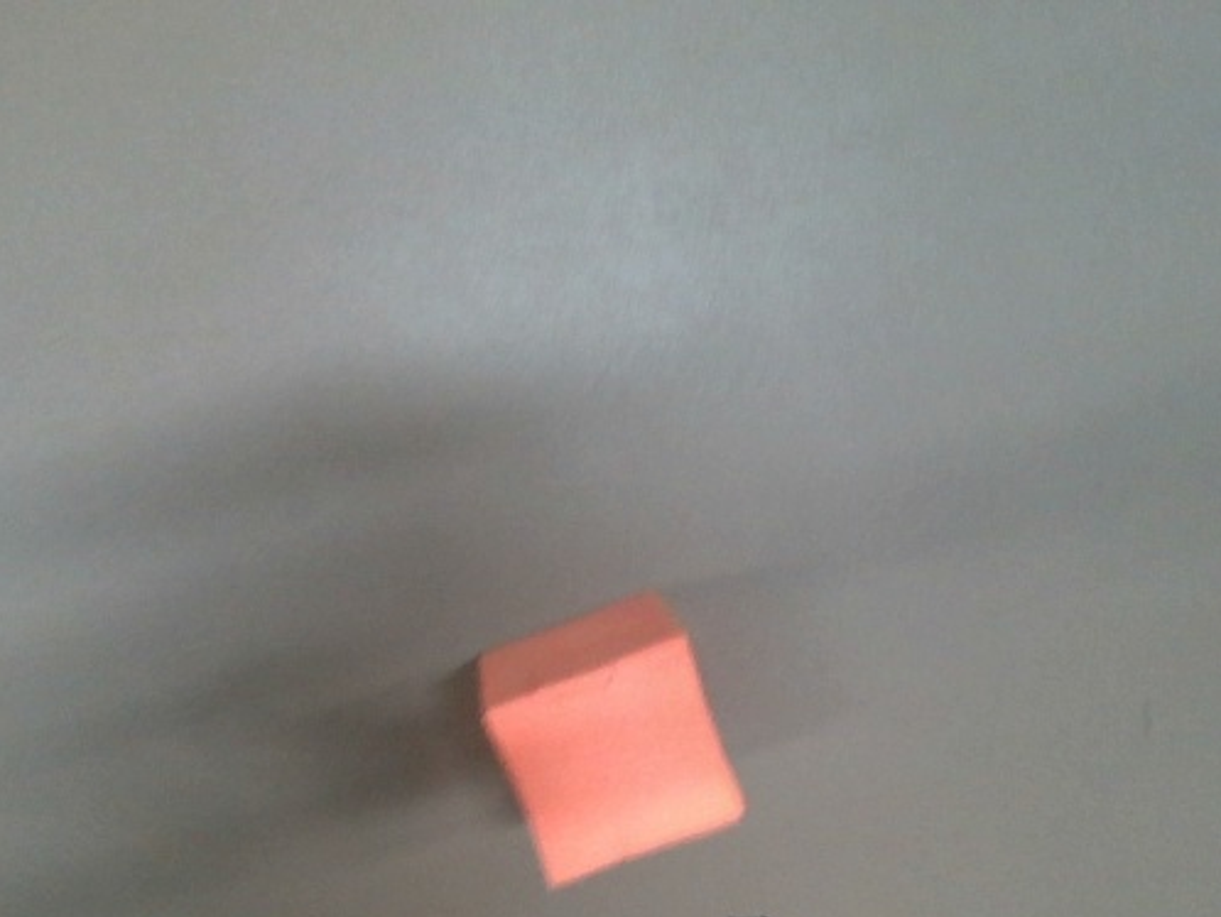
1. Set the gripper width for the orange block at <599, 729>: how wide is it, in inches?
2.4
